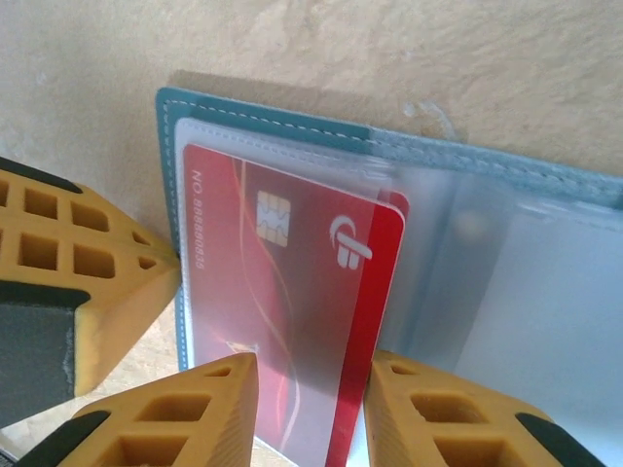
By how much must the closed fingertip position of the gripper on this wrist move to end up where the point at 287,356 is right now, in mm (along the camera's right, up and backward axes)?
(-6, 2, -2)

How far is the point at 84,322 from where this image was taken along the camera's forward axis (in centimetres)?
8.3

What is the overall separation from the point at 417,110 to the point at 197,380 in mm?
69

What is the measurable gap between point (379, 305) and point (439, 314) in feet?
0.069

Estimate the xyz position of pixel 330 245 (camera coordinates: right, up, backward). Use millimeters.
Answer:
(4, -3, -78)

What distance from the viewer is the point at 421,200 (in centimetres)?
8.0

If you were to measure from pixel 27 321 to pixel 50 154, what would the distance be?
85 mm

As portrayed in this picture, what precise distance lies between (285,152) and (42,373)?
0.244ft

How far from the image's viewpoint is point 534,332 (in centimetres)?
8.1

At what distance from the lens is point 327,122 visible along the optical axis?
0.082m

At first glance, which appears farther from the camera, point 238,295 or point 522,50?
point 238,295

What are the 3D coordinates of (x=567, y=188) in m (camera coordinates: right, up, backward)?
(0.046, 0.008, -0.068)

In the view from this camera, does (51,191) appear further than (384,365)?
Yes

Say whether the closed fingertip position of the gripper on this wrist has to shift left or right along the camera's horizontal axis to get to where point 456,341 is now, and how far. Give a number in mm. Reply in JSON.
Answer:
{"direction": "right", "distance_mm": 34}

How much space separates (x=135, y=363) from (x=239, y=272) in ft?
0.327

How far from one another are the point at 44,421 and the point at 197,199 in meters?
0.244

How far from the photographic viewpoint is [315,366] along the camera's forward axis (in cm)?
9.2

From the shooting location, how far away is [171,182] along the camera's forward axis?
11.0 cm

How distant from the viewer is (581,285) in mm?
73

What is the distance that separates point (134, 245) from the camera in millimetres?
108

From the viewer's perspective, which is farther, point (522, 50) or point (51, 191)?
point (51, 191)

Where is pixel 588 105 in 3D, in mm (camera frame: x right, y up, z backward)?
(46, 21, -63)

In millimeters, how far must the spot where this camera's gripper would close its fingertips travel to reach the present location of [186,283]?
43

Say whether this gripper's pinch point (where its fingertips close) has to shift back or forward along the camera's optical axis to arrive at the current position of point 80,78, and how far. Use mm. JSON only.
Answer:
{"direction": "forward", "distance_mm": 22}

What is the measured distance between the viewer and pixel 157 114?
10.3 centimetres
